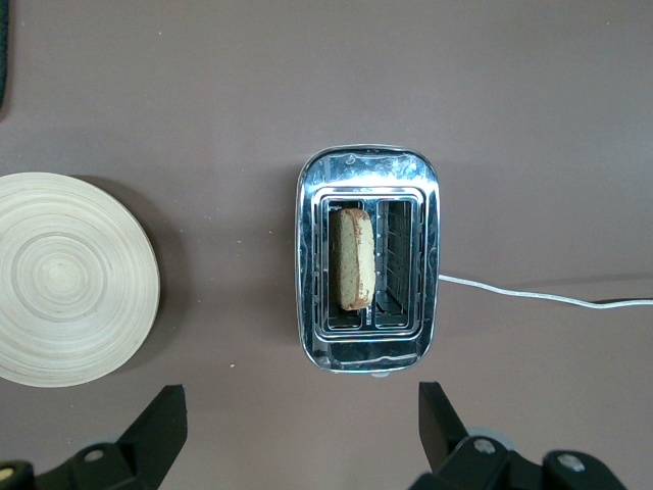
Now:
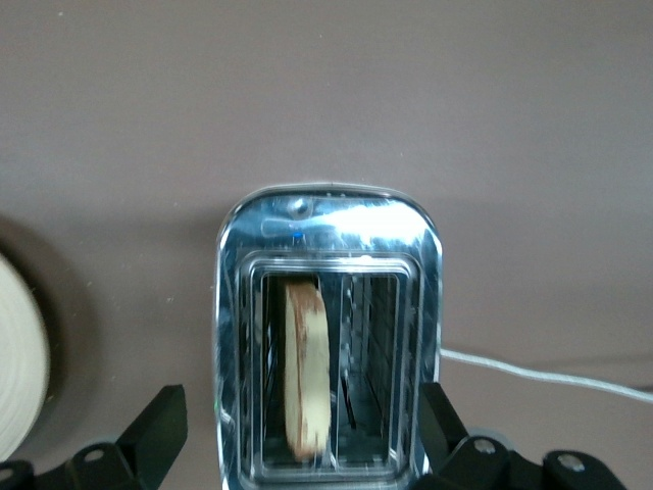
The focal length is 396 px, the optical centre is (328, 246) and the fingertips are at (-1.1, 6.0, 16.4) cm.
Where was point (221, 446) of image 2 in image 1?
[301, 315]
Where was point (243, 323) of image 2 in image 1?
[315, 233]
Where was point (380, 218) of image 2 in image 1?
[400, 165]
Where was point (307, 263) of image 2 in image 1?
[355, 194]
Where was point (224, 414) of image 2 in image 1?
[305, 293]
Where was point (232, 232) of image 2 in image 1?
[308, 175]
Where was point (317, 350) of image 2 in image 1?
[367, 240]
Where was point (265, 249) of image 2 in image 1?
[330, 185]
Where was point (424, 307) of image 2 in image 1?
[429, 222]
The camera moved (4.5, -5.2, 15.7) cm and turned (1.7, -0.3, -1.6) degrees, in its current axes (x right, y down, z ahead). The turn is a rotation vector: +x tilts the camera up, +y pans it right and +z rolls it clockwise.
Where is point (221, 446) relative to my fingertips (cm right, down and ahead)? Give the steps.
Match in image 1: (301, 315)
Lens distortion: small
With the camera's turn undone = (301, 315) rotated by (-1.7, 0.3, 1.6) degrees = (301, 326)
Shift in y = 326 − 446 = -120 px
Pixels from centre = 326 − 246 = 80 px
Depth = (focal length × move down − pixels from centre × move ahead) / shift = (396 × (-5.2) − 80 × 15.7) / (-120) = (-2059.2 − 1256) / (-120) = -3315.2 / (-120) = 27.6 cm
Right of the camera ≈ -7.6 cm
Down from the camera ≈ 14.0 cm
Offset = (right, down, depth) − fingertips = (-7.6, 14.0, 27.6) − (-1.1, 6.0, 16.4) = (-6.5, 8.0, 11.2) cm
Between the fingers? no
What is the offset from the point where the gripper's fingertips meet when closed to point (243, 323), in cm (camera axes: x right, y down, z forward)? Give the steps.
Match in image 1: (315, 233)
Lens distortion: small
With the camera's turn undone = (315, 233) rotated by (-1.7, 0.3, 1.6) degrees = (317, 244)
Shift in y = 244 − 323 = -79 px
Pixels from centre = 244 − 246 = -2 px
Depth = (focal length × move down − pixels from centre × move ahead) / shift = (396 × (-5.2) − (-2) × 15.7) / (-79) = (-2059.2 − (-31.4)) / (-79) = -2027.8 / (-79) = 25.7 cm
Right of the camera = (x − centre x) × depth / focal length = (243 − 328) × 25.7 / 396 = -5.5 cm
Down from the camera = (y − centre y) × depth / focal length = (323 − 246) × 25.7 / 396 = 5.0 cm
Offset = (right, down, depth) − fingertips = (-5.5, 5.0, 25.7) − (-1.1, 6.0, 16.4) = (-4.4, -1.0, 9.3) cm
Between the fingers? no
